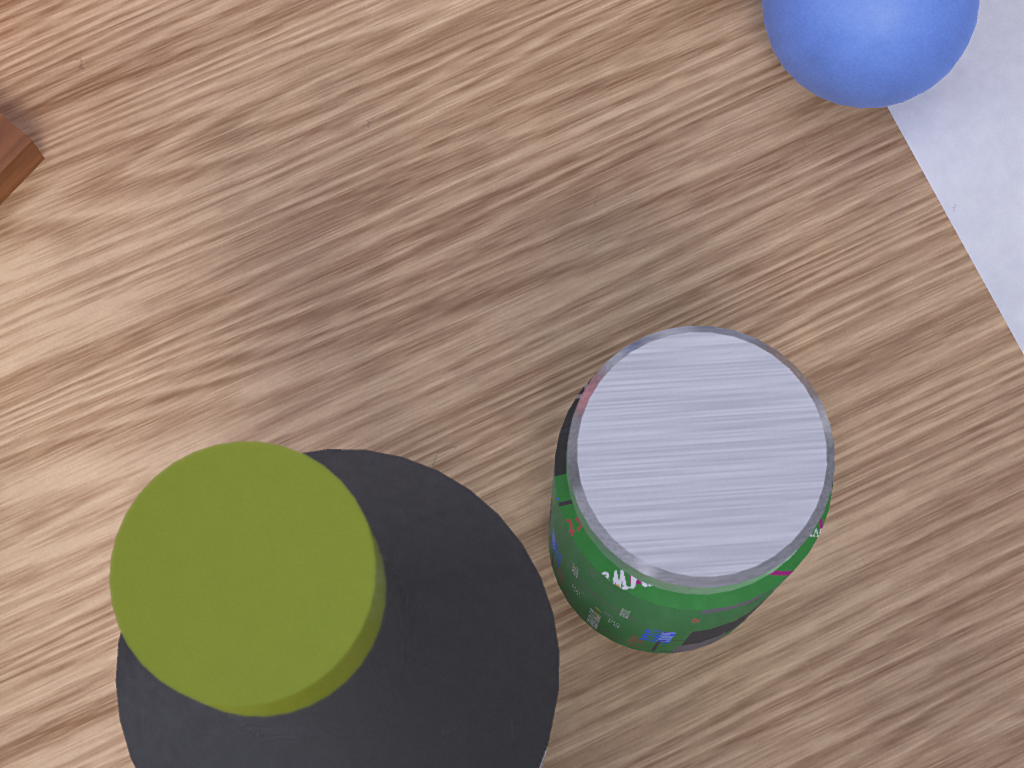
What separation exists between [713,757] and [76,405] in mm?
199

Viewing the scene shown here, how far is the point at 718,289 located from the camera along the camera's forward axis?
53.6 cm

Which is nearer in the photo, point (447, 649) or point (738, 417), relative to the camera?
point (447, 649)

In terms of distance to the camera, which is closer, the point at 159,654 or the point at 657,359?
the point at 159,654

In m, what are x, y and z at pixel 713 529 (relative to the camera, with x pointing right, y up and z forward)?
(0.042, -0.030, 0.398)

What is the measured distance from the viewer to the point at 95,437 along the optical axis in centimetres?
52.7

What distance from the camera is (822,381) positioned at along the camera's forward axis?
20.85 inches

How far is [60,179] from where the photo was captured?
544mm

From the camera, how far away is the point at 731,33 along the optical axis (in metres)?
0.554

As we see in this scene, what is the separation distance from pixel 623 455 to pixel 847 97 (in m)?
0.164

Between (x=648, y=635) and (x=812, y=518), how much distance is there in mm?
85

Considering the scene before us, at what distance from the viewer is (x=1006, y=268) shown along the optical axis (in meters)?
0.537

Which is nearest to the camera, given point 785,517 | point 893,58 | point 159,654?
point 159,654

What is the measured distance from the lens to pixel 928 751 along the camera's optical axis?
50.6cm

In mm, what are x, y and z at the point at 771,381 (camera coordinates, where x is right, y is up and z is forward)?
(55, 1, 405)

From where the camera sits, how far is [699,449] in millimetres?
402

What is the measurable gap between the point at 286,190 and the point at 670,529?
19.5 cm
